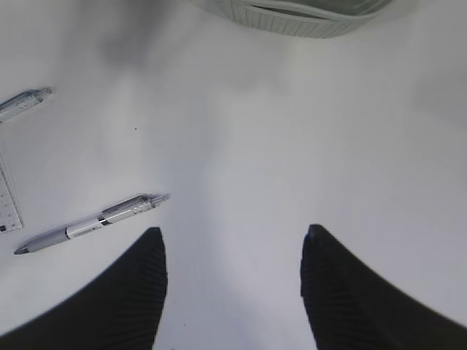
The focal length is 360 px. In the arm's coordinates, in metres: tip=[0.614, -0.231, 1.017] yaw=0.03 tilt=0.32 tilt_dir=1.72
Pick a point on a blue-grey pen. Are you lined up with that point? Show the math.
Blue-grey pen: pixel (141, 203)
Spot straight below the gripper: (236, 161)
Error right in the image ≈ -0.088 m
Error up in the image ≈ -0.039 m
Image right, in the arm's axes = (cos(yaw), sin(yaw)) = (cos(0.03), sin(0.03)) = (1.000, 0.030)
Image up, in the arm's axes = (-sin(yaw), cos(yaw)) = (-0.030, 1.000)
Move = error right × image right + error up × image up = -0.088 × (1.000, 0.030) + (-0.039) × (-0.030, 1.000) = (-0.087, -0.042) m
Goal = tip + move = (0.614, -0.231) + (-0.087, -0.042) = (0.527, -0.273) m
Length of the move = √((-0.087)² + (-0.042)²) = 0.097 m
Lined up (within 0.02 m)? 0.097 ≥ 0.02, so no
